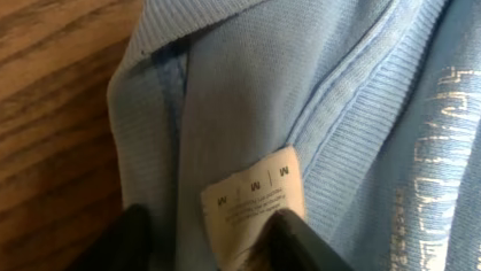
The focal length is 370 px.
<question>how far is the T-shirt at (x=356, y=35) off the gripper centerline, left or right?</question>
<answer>right: 34 mm</answer>
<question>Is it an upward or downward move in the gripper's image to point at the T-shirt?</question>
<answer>up</answer>
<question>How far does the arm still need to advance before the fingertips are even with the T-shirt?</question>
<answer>roughly 14 mm</answer>
